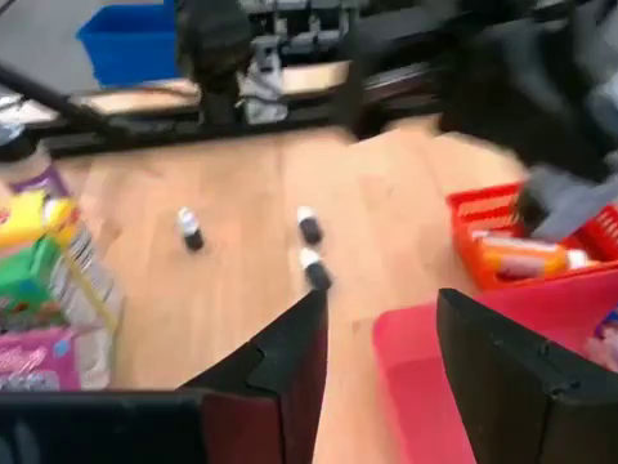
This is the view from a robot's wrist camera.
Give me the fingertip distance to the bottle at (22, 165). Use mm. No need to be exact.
432mm.
